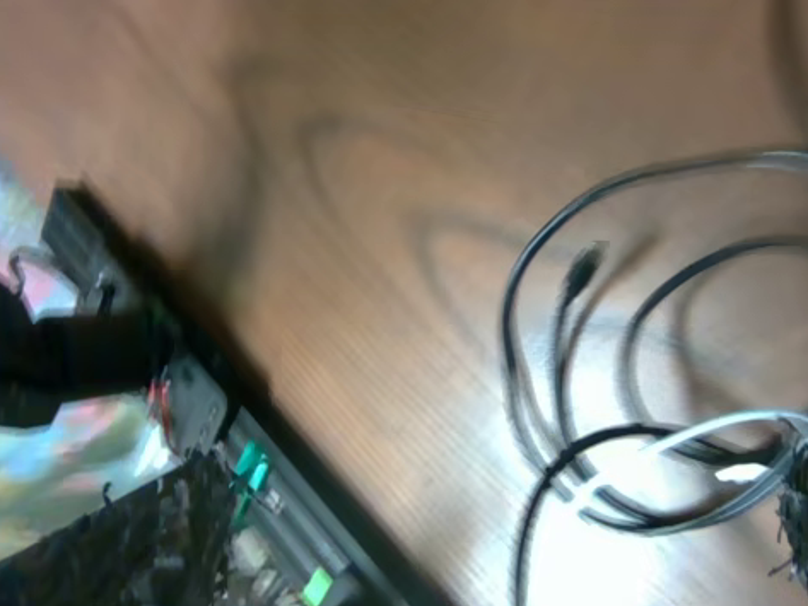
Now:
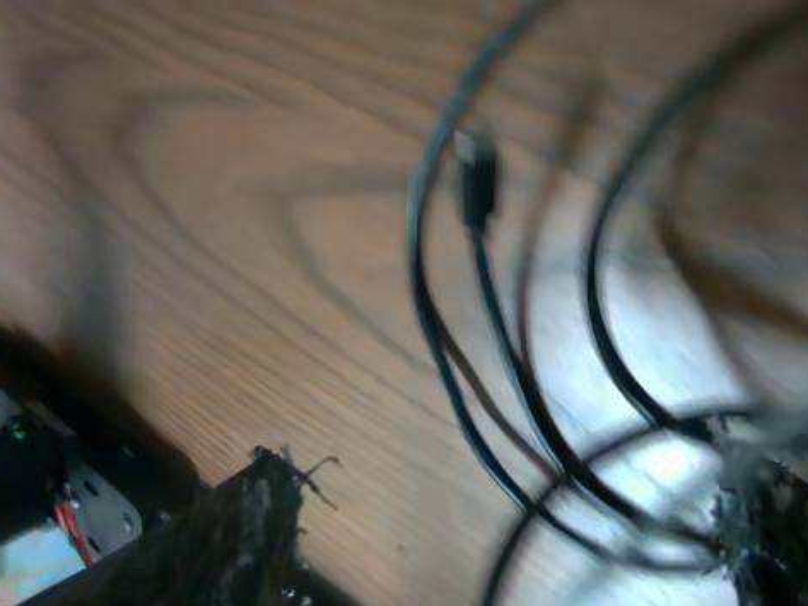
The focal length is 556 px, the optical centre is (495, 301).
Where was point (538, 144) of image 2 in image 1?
[619, 248]
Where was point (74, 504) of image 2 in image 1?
[166, 382]
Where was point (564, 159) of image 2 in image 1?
[629, 261]
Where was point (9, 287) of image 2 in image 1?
[148, 202]
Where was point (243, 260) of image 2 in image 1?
[378, 249]
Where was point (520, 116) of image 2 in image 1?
[610, 227]
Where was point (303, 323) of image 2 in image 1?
[410, 305]
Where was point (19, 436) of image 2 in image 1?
[140, 321]
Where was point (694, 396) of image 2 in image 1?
[665, 423]
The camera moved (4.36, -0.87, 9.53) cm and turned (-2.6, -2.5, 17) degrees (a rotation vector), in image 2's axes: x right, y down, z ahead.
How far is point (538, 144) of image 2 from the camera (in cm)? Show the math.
Same point in image 1: (619, 248)
Lens distortion: small
With the camera's turn undone = (619, 248) rotated by (2.6, 2.5, -17) degrees = (620, 184)
Parallax in x = 620 − 538 = 82 px
Pixels from centre = 620 − 495 = 125 px
Depth = (focal length × move right − pixels from centre × move ahead) / parallax = (556 × 4.36 − 125 × 9.53) / 82 = (2424.16 − 1191.25) / 82 = 1232.91 / 82 = 15.0 cm
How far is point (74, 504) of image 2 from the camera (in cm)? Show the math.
Same point in image 1: (166, 382)
Lens distortion: small
With the camera's turn undone = (166, 382) rotated by (2.6, 2.5, -17) degrees = (233, 441)
Parallax in x = 233 − 74 = 159 px
Pixels from centre = 233 − 495 = -262 px
Depth = (focal length × move right − pixels from centre × move ahead) / parallax = (556 × 4.36 − (-262) × 9.53) / 159 = (2424.16 − (-2496.86)) / 159 = 4921.02 / 159 = 30.9 cm
